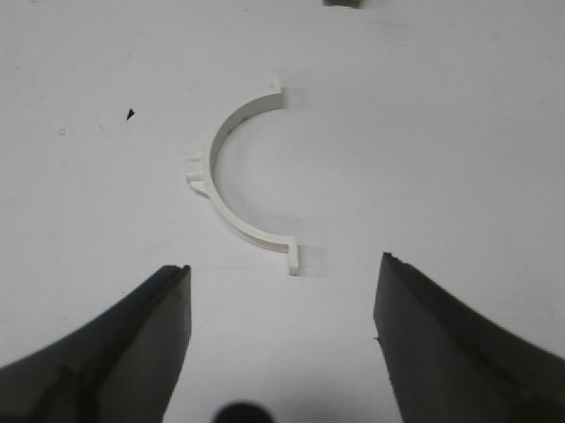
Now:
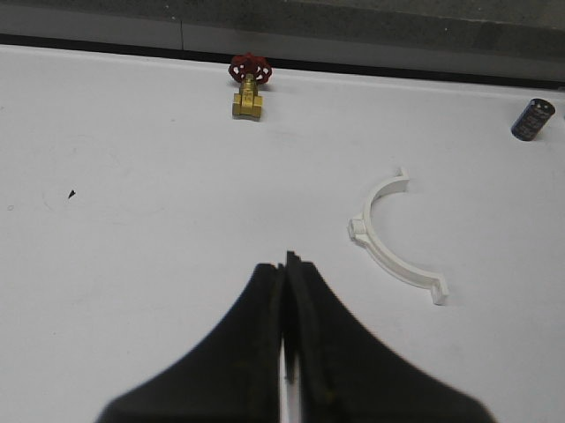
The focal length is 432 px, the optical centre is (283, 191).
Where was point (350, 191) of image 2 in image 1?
[482, 109]
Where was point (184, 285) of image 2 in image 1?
[266, 235]
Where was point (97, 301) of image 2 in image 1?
[167, 252]
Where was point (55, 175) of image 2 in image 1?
[109, 89]
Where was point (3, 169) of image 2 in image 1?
[50, 81]
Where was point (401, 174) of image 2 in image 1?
[560, 85]
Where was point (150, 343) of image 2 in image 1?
[230, 307]
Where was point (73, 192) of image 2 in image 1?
[132, 112]
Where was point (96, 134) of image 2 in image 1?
[153, 31]
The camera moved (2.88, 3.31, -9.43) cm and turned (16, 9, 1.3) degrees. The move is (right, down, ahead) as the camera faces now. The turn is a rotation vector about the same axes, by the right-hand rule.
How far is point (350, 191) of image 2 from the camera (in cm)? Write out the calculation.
Match in image 1: (482, 109)
Lens distortion: small
Without the rotation = (482, 109) rotated by (-16, -9, -1.3) degrees = (402, 229)
Disparity in x = 402 - 350 = 52 px
Pixels from centre = 402 - 283 = 119 px
Depth = (focal length * move right - pixels from centre * move ahead) / disparity = (432 * 2.88 - 119 * (-9.43)) / 52 = (1244.16 - (-1122.17)) / 52 = 2366.33 / 52 = 45.5 cm
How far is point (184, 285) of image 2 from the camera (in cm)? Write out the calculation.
Match in image 1: (266, 235)
Lens distortion: small
Without the rotation = (266, 235) rotated by (-16, -9, -1.3) degrees = (195, 368)
Disparity in y = 368 - 285 = 83 px
Pixels from centre = 368 - 191 = 177 px
Depth = (focal length * move down - pixels from centre * move ahead) / disparity = (432 * 3.31 - 177 * (-9.43)) / 83 = (1429.92 - (-1669.11)) / 83 = 3099.03 / 83 = 37.3 cm
